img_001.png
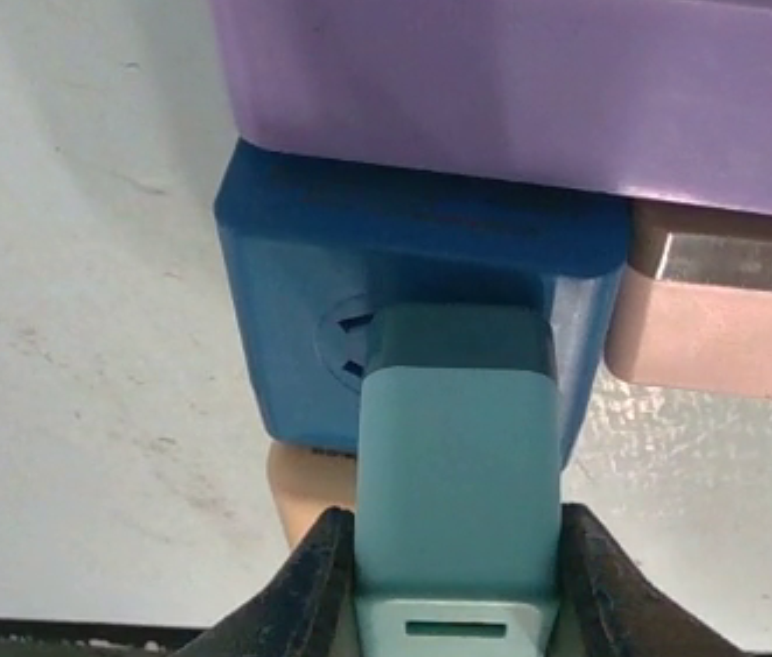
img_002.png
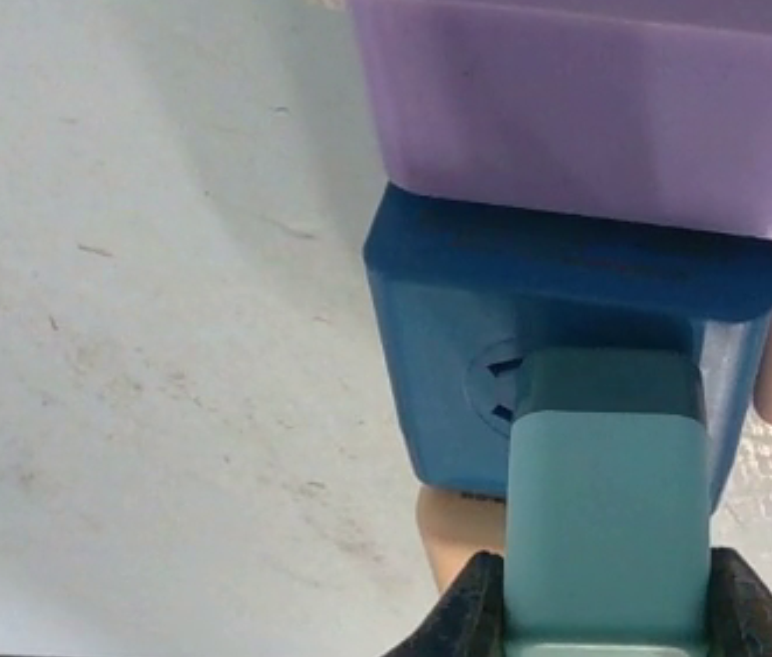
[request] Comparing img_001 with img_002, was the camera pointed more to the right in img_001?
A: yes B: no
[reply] A
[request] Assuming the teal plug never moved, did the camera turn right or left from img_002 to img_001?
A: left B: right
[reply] B
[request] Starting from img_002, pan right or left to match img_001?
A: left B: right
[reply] B
